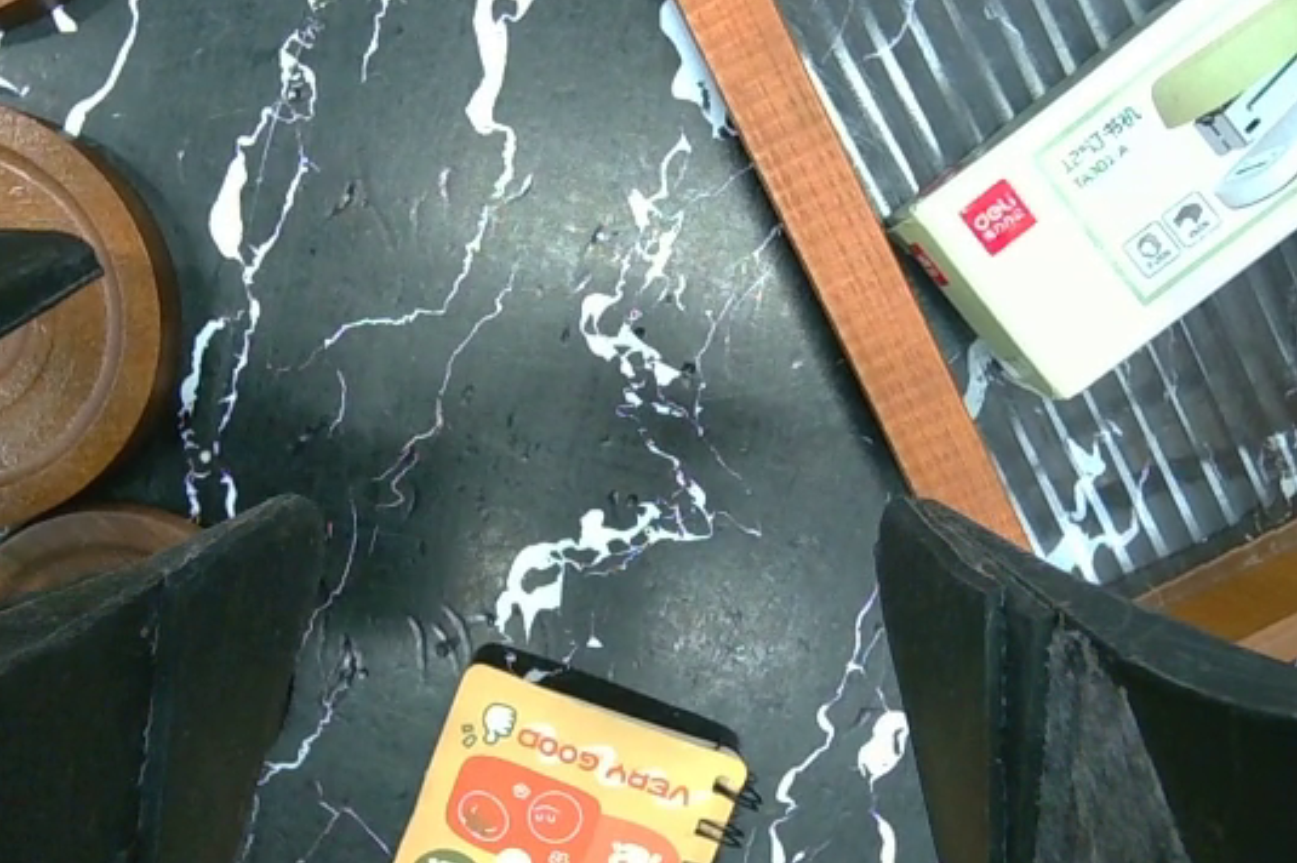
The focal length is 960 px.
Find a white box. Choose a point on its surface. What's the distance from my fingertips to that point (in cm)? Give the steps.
Where the fingertips would meet: at (597, 514), depth ≈ 14.9 cm
White box: at (1215, 129), depth ≈ 20.1 cm
Forward = object depth - fingertip depth = 20.1 - 14.9 = 5.2 cm
Right of the fingertips ≈ 12.9 cm
Down from the fingertips ≈ -7.6 cm
Straight-line distance = sqrt(forward^2 + right^2 + down^2) = sqrt(5.2^2 + 12.9^2 + (-7.6)^2) = 15.8 cm
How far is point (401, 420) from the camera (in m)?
0.251
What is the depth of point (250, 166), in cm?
24.3
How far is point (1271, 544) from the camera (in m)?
0.251
